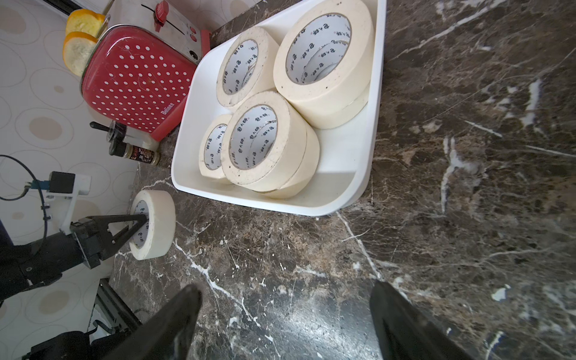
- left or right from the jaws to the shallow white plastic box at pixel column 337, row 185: right
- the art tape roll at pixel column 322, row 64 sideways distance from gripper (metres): 0.05 right
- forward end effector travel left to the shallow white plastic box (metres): 0.16
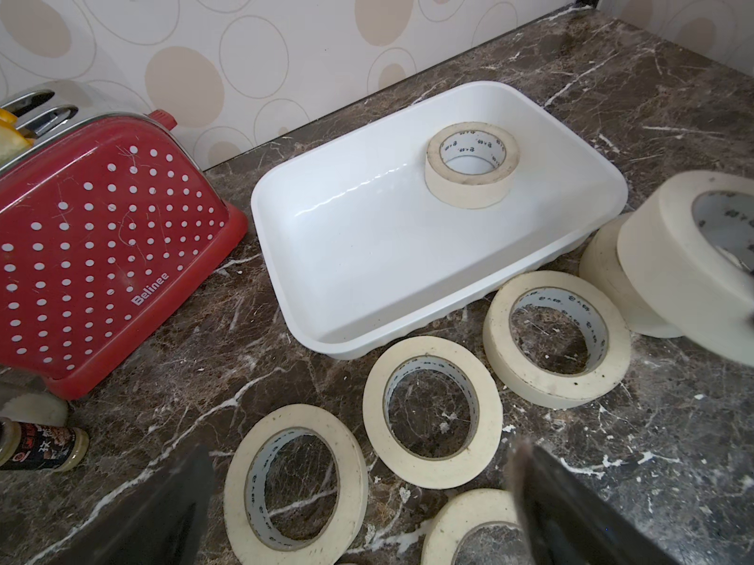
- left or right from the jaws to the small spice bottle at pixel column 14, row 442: left
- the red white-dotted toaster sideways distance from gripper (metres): 0.27 left
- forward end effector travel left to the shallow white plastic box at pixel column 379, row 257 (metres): 0.29
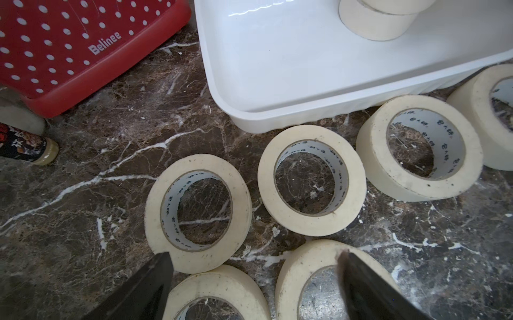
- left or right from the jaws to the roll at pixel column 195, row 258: left
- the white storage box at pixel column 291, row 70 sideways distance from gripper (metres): 0.06 right
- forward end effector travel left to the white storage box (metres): 0.24
